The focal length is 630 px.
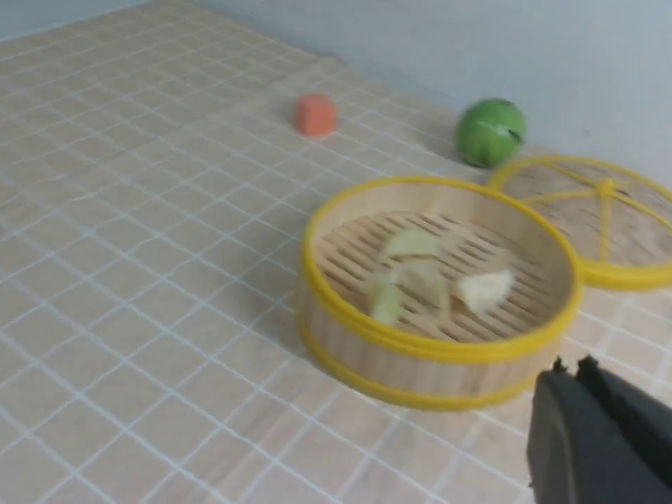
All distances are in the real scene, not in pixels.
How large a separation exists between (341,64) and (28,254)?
53.6 centimetres

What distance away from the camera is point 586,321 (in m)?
0.540

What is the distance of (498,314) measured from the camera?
486mm

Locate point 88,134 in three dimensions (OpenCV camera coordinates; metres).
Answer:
(-0.281, -0.134, 0.720)

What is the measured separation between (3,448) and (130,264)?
19.1 cm

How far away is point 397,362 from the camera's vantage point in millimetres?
432

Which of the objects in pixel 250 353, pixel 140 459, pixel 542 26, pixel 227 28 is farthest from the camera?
pixel 227 28

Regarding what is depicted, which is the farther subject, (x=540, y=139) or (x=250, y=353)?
(x=540, y=139)

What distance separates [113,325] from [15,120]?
0.371m

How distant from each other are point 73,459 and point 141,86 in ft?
1.799

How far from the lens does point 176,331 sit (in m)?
0.495

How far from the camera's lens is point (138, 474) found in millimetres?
397

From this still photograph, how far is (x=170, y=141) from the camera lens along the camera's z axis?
721 millimetres

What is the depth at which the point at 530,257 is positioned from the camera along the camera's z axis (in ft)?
1.812

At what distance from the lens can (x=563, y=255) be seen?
0.521 meters

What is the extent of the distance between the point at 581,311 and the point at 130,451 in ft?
1.246

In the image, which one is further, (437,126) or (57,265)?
(437,126)

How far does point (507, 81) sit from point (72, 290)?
1.820ft

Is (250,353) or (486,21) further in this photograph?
(486,21)

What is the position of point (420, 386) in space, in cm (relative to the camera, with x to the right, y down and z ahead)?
(5.9, 9.4, 44.1)

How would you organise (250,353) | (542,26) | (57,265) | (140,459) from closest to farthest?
(140,459) < (250,353) < (57,265) < (542,26)

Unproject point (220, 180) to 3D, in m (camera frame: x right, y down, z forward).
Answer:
(-0.122, -0.075, 0.666)

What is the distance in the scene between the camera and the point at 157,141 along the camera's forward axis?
720 mm
